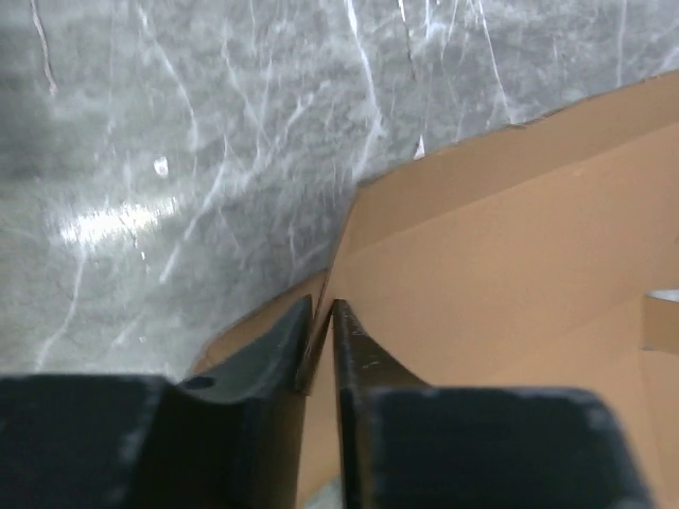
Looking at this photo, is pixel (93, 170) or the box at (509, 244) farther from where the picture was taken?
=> The box at (509, 244)
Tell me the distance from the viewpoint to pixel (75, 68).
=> Roughly 9.0 in
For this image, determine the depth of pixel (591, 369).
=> Roughly 14.8 in
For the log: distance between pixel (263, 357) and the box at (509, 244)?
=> Roughly 10.1 in
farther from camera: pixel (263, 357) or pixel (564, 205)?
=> Pixel (564, 205)
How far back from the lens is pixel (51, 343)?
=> Roughly 9.2 in
